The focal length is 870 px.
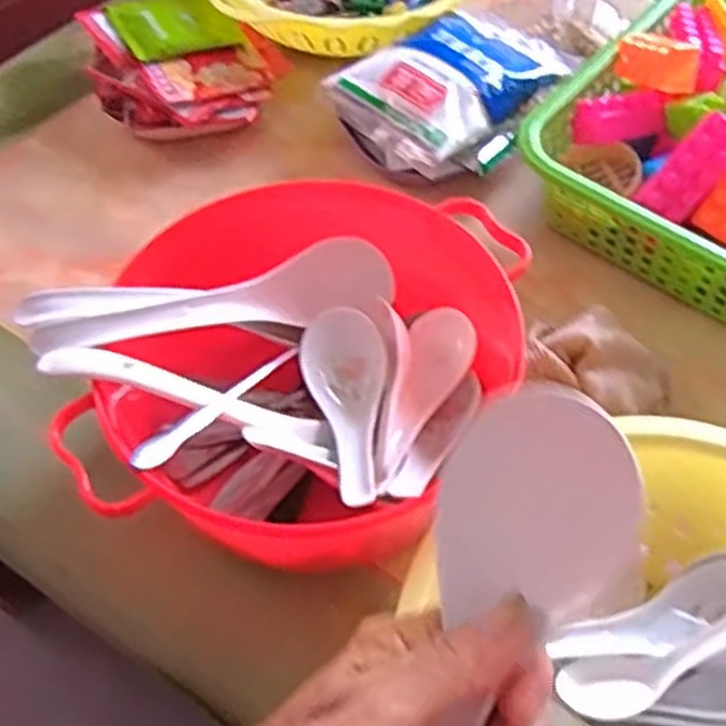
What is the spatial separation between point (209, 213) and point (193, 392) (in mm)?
109

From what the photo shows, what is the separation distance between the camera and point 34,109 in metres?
0.69

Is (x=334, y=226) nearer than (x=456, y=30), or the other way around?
(x=334, y=226)

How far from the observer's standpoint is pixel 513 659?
275mm

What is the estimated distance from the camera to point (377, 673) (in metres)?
0.27

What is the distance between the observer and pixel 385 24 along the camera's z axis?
666 millimetres

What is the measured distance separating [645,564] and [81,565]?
0.30 metres

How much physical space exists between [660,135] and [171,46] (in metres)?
0.36

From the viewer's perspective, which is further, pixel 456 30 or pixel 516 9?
pixel 516 9

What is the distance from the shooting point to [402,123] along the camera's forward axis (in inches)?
23.70

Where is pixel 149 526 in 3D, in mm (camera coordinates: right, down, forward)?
(-115, 89, 485)

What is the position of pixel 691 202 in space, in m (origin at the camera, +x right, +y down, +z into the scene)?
(0.207, -0.101, 0.533)

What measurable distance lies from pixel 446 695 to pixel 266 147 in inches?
19.20

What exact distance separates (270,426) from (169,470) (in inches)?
2.84

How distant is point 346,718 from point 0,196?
502 millimetres

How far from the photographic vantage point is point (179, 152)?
0.64 metres

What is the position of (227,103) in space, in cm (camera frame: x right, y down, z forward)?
(-10.0, -19.3, 64.5)

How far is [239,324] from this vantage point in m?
0.47

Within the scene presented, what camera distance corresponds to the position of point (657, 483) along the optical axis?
467mm

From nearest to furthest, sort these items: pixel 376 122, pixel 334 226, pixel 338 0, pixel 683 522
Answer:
pixel 683 522, pixel 334 226, pixel 376 122, pixel 338 0

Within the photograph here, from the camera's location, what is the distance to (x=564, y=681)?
40.0 cm

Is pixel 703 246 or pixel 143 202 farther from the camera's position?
pixel 143 202

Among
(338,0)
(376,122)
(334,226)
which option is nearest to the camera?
(334,226)
